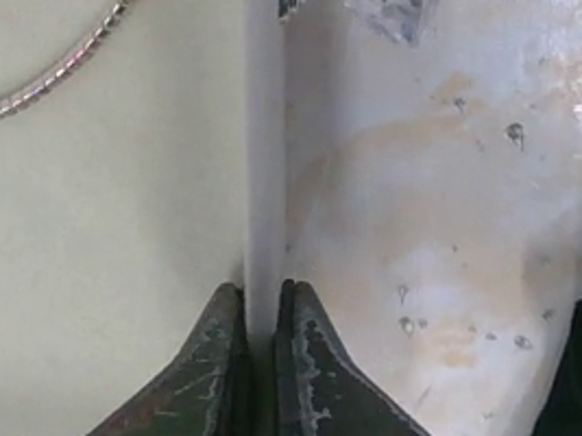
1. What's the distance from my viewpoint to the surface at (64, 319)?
I'd say 16.1 cm.
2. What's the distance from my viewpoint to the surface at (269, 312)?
I'd say 13.0 cm.
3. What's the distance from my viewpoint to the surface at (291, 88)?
I'd say 14.7 cm.
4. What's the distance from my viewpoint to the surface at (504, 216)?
I'd say 15.7 cm.
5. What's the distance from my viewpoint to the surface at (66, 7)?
I'd say 13.2 cm.
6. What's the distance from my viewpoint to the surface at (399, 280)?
I'd say 16.6 cm.
